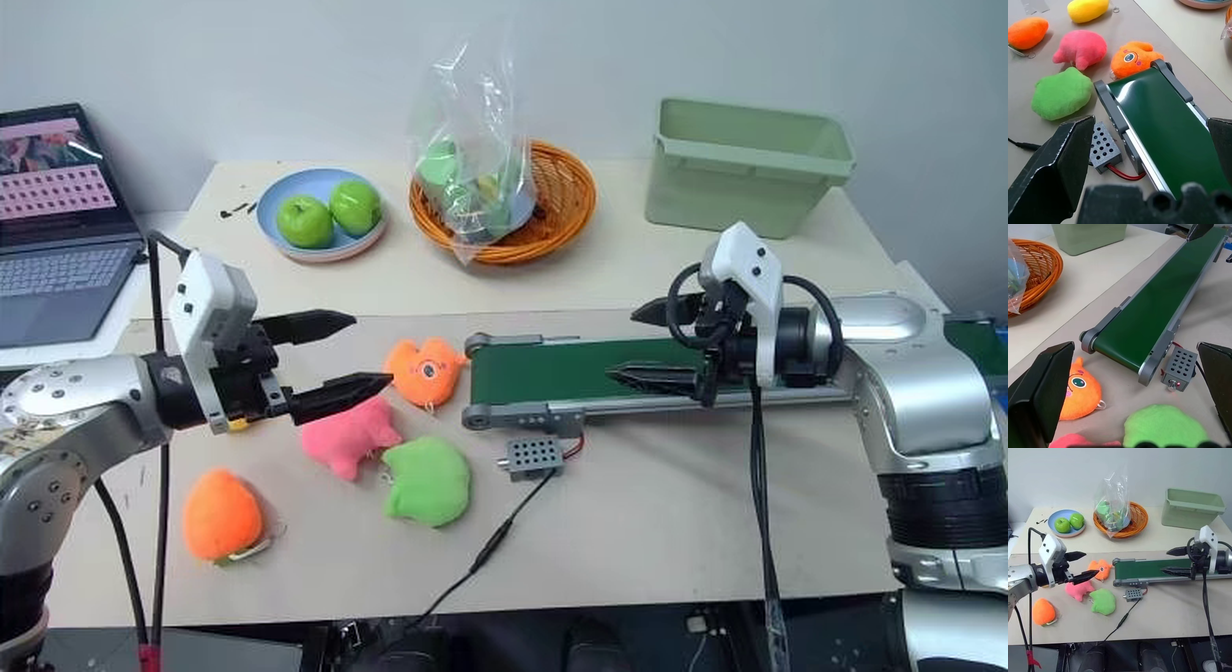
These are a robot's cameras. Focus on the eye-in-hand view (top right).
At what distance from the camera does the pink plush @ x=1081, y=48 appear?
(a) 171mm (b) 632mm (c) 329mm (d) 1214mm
(c) 329mm
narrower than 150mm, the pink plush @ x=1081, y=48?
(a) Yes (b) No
(a) Yes
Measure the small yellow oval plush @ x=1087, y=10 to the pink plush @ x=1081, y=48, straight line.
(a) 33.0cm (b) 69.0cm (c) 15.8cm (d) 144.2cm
(c) 15.8cm
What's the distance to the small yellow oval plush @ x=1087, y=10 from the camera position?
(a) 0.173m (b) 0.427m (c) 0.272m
(b) 0.427m
